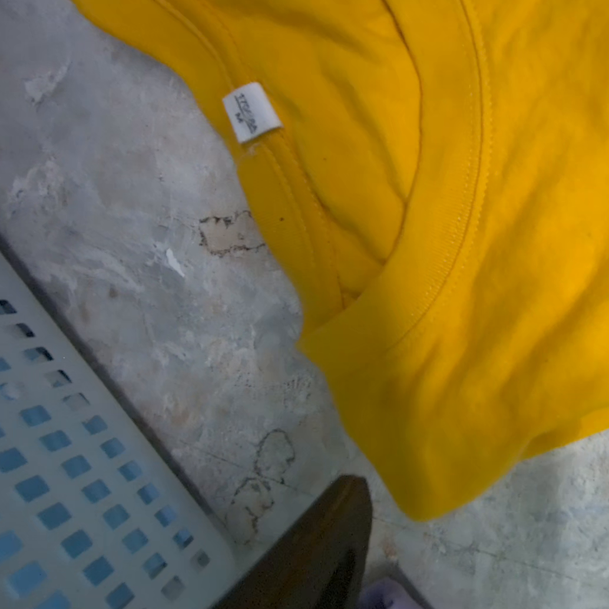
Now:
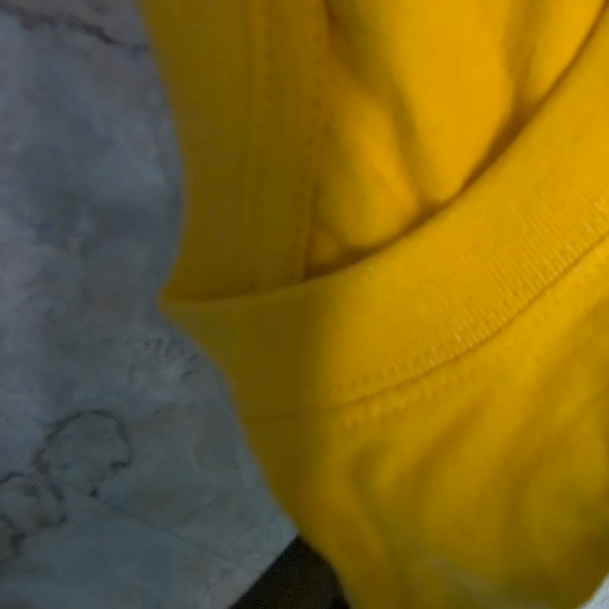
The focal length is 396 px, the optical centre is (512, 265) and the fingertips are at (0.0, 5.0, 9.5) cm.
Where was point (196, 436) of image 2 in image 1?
[320, 431]
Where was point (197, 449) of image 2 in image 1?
[322, 439]
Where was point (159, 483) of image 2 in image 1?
[310, 466]
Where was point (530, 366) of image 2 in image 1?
[456, 317]
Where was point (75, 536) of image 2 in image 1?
[279, 512]
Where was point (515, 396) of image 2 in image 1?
[453, 334]
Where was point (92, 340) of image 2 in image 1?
[266, 390]
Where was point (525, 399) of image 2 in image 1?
[459, 339]
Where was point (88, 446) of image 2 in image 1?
[275, 452]
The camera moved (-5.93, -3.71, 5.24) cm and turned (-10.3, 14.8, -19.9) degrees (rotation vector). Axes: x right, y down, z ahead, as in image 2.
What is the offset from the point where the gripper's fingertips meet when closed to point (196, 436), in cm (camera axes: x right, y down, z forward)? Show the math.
Same point in image 1: (320, 431)
Lens distortion: small
Without the rotation = (320, 431) rotated by (10.3, -14.8, 19.9) degrees = (144, 274)
Parallax in y = 274 − 436 = -162 px
Pixels from centre = 274 − 265 = 9 px
Depth = (focal length × move down − pixels from centre × move ahead) ÷ parallax = (396 × (-3.71) − 9 × 5.24) ÷ (-162) = (-1469.16 − 47.16) ÷ (-162) = -1516.32 ÷ (-162) = 9.4 cm
Right of the camera ≈ -7.5 cm
Down from the camera ≈ 3.8 cm
Offset = (right, down, depth) − fingertips = (-7.5, 3.8, 9.4) − (0.0, 5.0, 9.5) = (-7.5, -1.2, -0.1) cm
Between the fingers? no
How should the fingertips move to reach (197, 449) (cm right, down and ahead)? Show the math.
Same point in image 1: (322, 439)
Lens distortion: small
Without the rotation = (322, 439) rotated by (10.3, -14.8, 19.9) degrees = (145, 283)
Parallax in y = 283 − 449 = -166 px
Pixels from centre = 283 − 265 = 18 px
Depth = (focal length × move down − pixels from centre × move ahead) ÷ parallax = (396 × (-3.71) − 18 × 5.24) ÷ (-166) = (-1469.16 − 94.32) ÷ (-166) = -1563.48 ÷ (-166) = 9.4 cm
Right of the camera ≈ -7.5 cm
Down from the camera ≈ 4.1 cm
Offset = (right, down, depth) − fingertips = (-7.5, 4.1, 9.4) − (0.0, 5.0, 9.5) = (-7.5, -0.9, -0.1) cm
Between the fingers? no
